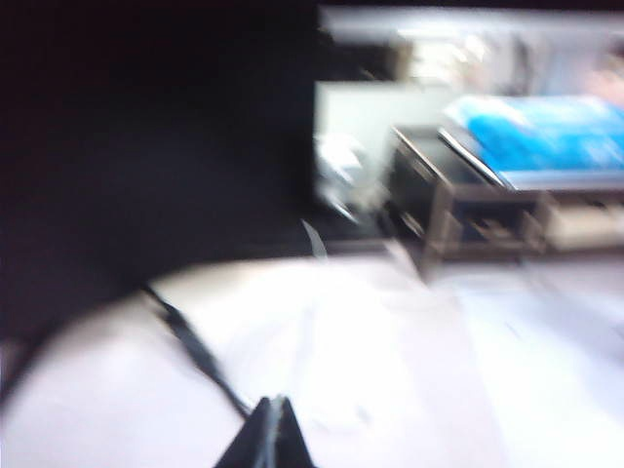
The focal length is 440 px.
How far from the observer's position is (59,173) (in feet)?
0.950

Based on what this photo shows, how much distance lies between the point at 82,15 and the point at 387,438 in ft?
1.083

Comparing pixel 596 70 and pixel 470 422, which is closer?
pixel 470 422

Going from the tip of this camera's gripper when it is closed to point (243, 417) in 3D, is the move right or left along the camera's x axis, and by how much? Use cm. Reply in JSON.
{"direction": "left", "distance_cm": 4.5}

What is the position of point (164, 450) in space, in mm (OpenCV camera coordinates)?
(-102, 141, 291)

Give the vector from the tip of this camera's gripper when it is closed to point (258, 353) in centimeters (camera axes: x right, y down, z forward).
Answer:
(-4.2, 6.2, 27.8)

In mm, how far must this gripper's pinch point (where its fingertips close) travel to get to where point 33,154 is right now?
261

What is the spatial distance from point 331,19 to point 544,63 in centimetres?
29.8

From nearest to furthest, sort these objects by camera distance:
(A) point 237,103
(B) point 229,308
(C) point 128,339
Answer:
(A) point 237,103 < (C) point 128,339 < (B) point 229,308

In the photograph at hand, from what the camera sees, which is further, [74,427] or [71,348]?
[71,348]

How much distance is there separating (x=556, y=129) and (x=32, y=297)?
46.2 centimetres

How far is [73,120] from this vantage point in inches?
11.12

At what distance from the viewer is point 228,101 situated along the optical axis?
355 mm

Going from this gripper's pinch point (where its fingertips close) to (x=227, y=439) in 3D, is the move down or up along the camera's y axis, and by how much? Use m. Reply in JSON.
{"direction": "down", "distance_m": 0.100}

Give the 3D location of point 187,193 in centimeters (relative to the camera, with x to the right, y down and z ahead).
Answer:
(-10.9, -3.4, 36.3)

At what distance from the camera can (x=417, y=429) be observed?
12.20 inches

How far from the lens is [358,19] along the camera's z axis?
0.399 metres

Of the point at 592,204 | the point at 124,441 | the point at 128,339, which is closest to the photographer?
the point at 124,441

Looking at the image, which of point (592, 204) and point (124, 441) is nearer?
point (124, 441)

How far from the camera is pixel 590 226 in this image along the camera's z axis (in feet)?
1.535

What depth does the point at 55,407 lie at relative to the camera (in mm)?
319

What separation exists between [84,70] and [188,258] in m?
0.173

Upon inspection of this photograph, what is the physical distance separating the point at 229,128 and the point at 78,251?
148mm

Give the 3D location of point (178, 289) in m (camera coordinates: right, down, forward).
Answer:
(-0.144, 0.055, 0.453)

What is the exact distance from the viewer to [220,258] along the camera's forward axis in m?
0.499

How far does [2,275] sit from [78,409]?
0.108 m

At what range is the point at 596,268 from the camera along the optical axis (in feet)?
1.659
